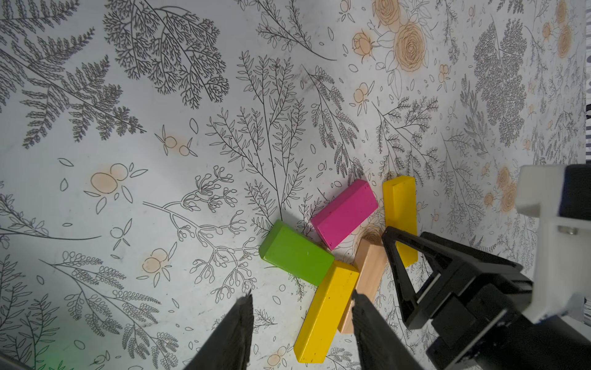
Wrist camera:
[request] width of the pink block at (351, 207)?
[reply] Something like 32 millimeters.
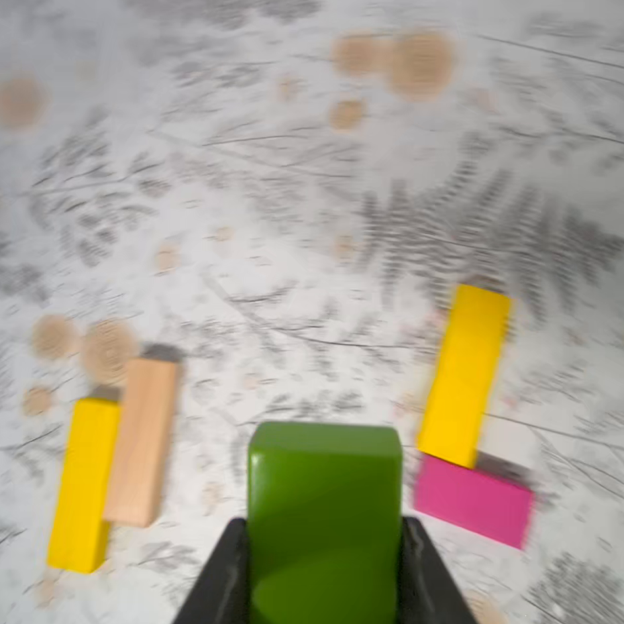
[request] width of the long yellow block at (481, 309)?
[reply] Something like 30 millimeters.
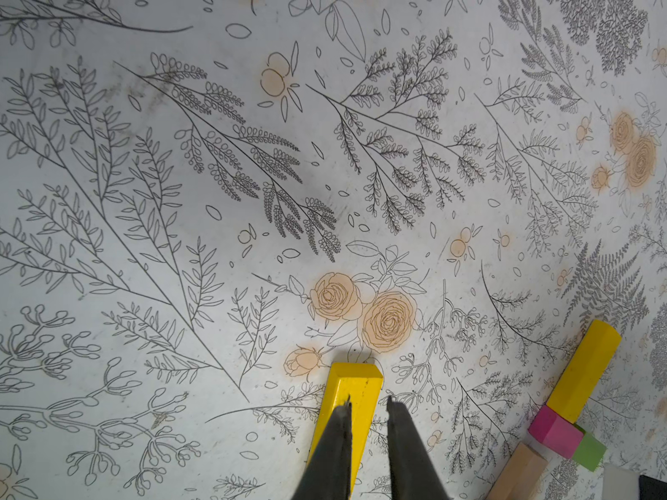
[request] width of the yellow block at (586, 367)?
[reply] Something like 32 millimeters.
